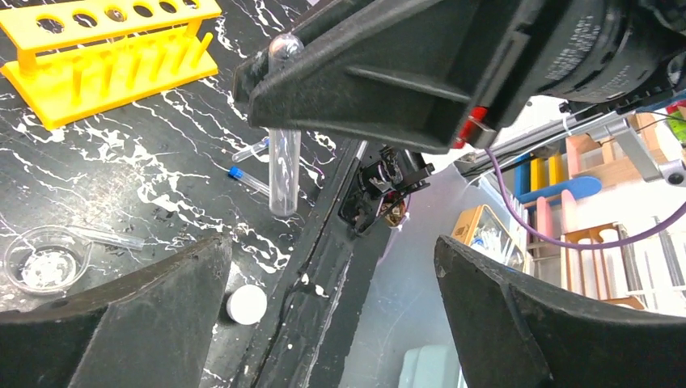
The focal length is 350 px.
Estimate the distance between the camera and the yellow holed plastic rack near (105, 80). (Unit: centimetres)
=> 41.0 centimetres
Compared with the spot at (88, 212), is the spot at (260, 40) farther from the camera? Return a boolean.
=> true
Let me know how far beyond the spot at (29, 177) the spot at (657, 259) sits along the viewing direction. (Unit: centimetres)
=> 155.1 centimetres
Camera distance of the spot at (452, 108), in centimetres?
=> 13.4 centimetres
